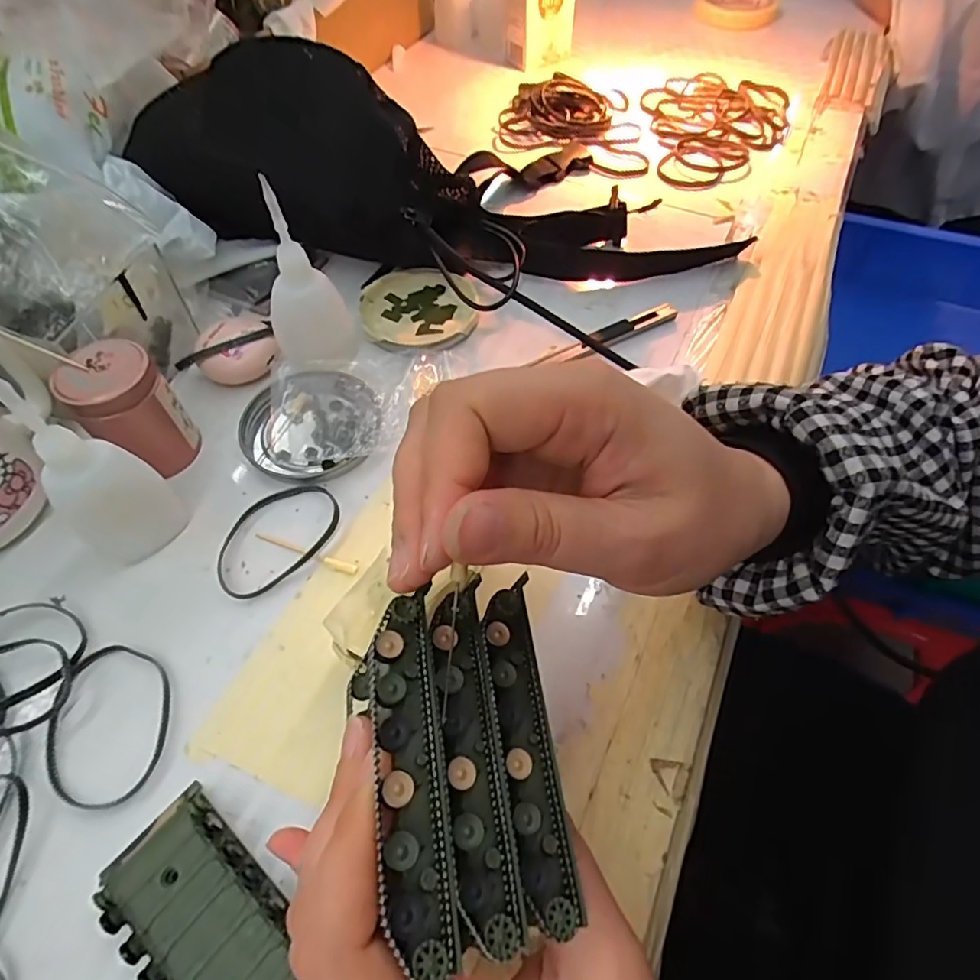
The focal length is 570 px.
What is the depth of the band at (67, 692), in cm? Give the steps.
Edge pixels: (109, 645), (109, 809)
True size ≈ 7.0 cm
Apparent size = 809 - 645 = 164 px
Depth = focal length * true size / apparent size = 570 * 7.0 / 164 = 24.3 cm
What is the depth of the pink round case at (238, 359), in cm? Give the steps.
Edge pixels: (194, 349), (278, 349)
True size ≈ 5.3 cm
Apparent size = 278 - 194 = 84 px
Depth = focal length * true size / apparent size = 570 * 5.3 / 84 = 36.0 cm
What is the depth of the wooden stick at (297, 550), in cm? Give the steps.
Edge pixels: (256, 537), (357, 570)
True size ≈ 5.5 cm
Apparent size = sqrt((357 - 256)^2 + (570 - 537)^2) = 106 px
Depth = focal length * true size / apparent size = 570 * 5.5 / 106 = 29.6 cm
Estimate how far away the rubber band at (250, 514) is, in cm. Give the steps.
Edge pixels: (218, 584), (335, 498)
True size ≈ 7.6 cm
Apparent size = sqrt((335 - 218)^2 + (584 - 498)^2) = 145 px
Depth = focal length * true size / apparent size = 570 * 7.6 / 145 = 29.9 cm
